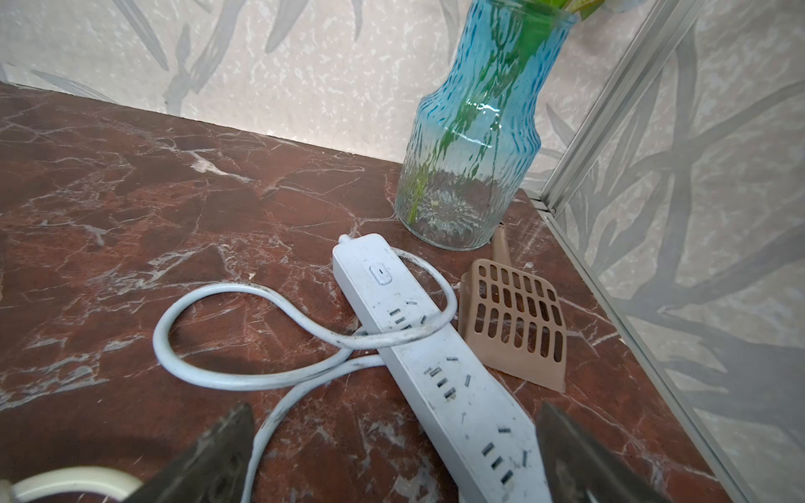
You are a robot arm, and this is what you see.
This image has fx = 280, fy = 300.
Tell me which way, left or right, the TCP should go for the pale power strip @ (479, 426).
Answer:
right
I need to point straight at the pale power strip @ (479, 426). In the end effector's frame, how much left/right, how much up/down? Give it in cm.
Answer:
4.6 to the right, 5.8 down
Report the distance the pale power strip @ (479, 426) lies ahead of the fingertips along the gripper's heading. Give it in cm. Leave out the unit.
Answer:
3.5
